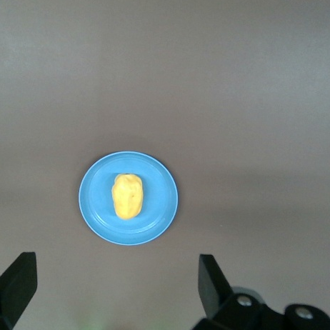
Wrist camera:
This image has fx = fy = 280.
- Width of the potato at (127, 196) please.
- about 5.8 centimetres
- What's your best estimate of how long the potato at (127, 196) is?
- about 8.8 centimetres
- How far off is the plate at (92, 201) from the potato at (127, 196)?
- about 9.3 centimetres
